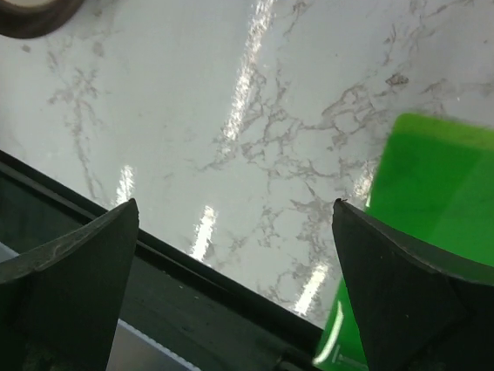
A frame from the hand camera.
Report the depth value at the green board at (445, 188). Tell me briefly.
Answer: Close to 0.228m.
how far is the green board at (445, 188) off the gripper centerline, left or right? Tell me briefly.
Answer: Should be 0.141m right.
